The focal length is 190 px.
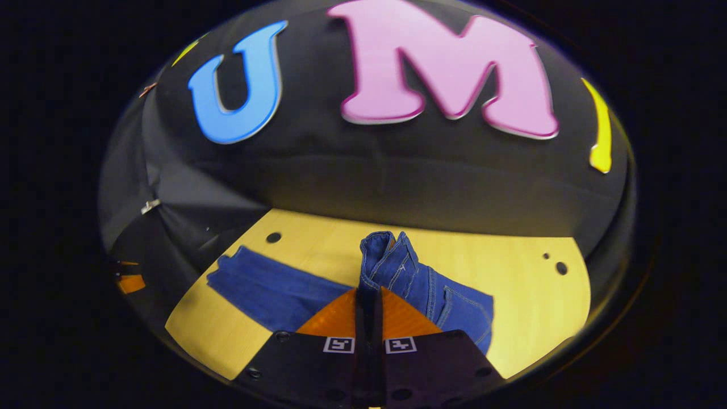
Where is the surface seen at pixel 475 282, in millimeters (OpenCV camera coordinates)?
(252, 190, 326)

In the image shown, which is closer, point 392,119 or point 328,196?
point 392,119

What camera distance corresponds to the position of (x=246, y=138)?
34.4 cm

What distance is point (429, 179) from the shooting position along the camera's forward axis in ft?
1.117

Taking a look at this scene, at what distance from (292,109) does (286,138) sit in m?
0.078

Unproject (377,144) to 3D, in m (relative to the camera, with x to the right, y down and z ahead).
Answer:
(0.024, -0.132, 0.304)

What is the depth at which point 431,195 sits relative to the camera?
0.374 metres

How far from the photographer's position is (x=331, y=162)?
362 mm

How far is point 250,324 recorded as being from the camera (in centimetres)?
25.8

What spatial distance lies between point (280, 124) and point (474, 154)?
14.83 inches

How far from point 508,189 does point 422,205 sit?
20.9cm

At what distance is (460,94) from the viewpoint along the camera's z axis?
191 mm

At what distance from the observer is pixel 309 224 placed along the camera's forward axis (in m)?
0.568

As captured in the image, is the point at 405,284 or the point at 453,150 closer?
the point at 405,284

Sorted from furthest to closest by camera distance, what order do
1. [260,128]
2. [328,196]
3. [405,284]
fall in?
[328,196]
[260,128]
[405,284]

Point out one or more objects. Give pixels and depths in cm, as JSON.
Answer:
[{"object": "bunched waist", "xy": [386, 258], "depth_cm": 17.4}]

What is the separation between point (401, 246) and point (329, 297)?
245 millimetres

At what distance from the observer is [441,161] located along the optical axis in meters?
0.298
